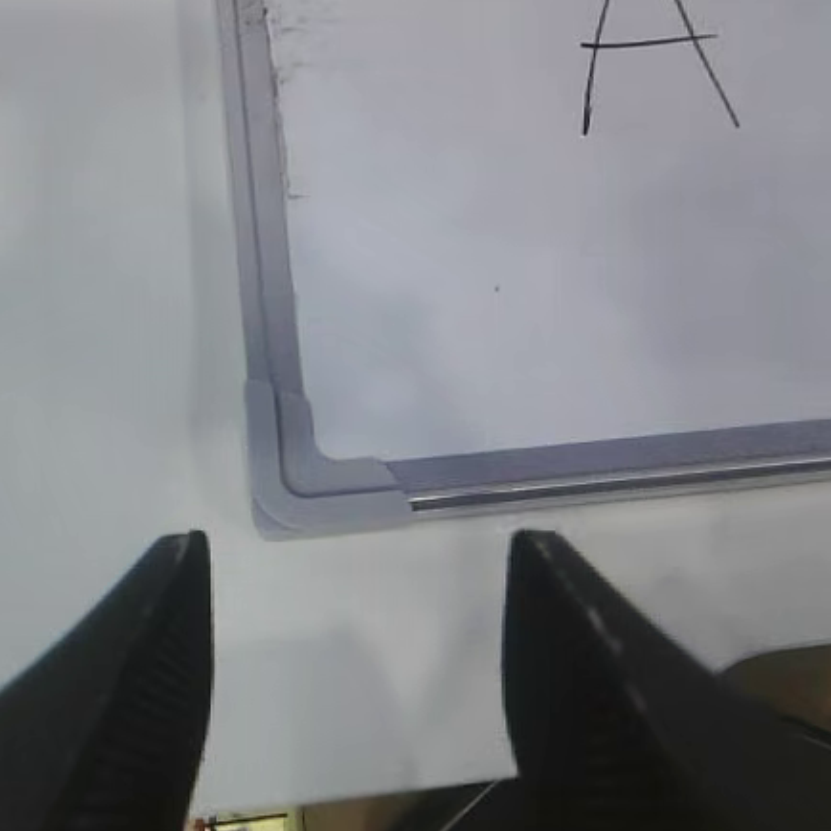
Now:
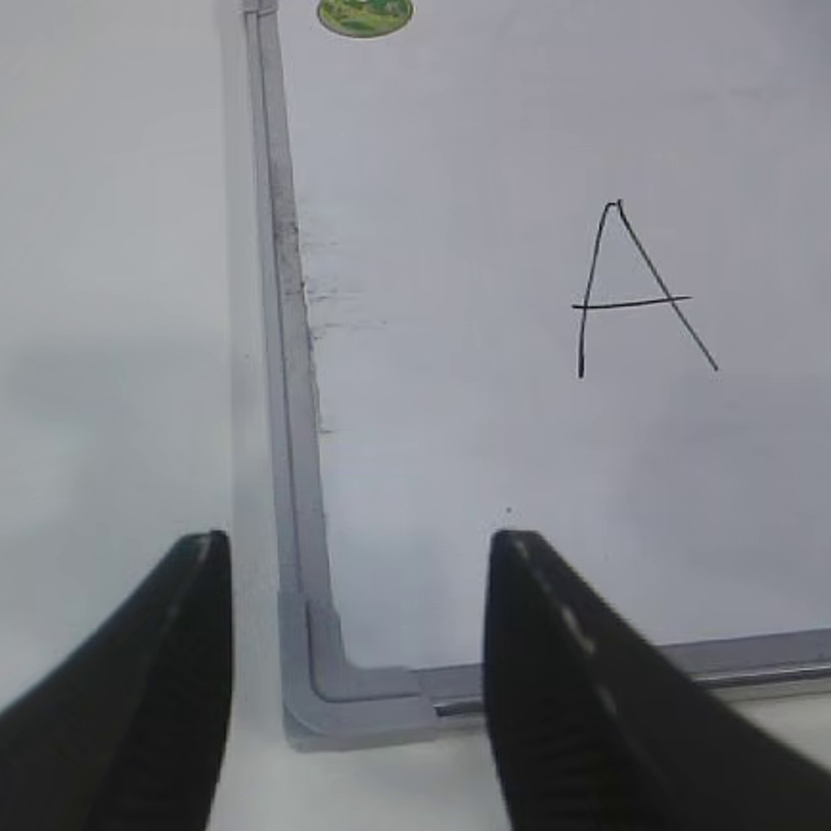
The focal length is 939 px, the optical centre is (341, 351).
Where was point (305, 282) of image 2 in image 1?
[268, 8]
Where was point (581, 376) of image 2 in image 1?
[585, 133]
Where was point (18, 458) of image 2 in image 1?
out of view
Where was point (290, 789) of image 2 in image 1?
[259, 578]
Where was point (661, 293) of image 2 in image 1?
[684, 30]
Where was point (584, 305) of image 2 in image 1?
[595, 43]
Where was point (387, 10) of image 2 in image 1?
out of view
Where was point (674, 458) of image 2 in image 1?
[680, 232]
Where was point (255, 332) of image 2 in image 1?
[211, 71]
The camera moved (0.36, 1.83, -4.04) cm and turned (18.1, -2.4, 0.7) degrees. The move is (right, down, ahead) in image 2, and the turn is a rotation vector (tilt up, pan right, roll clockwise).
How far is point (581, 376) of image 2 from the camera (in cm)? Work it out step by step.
Same point in image 1: (585, 133)
Lens distortion: small
Without the rotation = (585, 133) rotated by (-18.1, 2.4, -0.7) degrees = (621, 430)
Parallax in y = 430 − 376 = 54 px
Pixels from centre = 430 − 351 = 79 px
Depth = (focal length × move down − pixels from centre × move ahead) ÷ parallax = (939 × 1.83 − 79 × (-4.04)) ÷ 54 = (1718.37 − (-319.16)) ÷ 54 = 2037.53 ÷ 54 = 37.7 cm
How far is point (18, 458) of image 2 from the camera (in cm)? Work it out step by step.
Same point in image 1: out of view, so can't triangulate
Depth by eye ≈ 35.6 cm
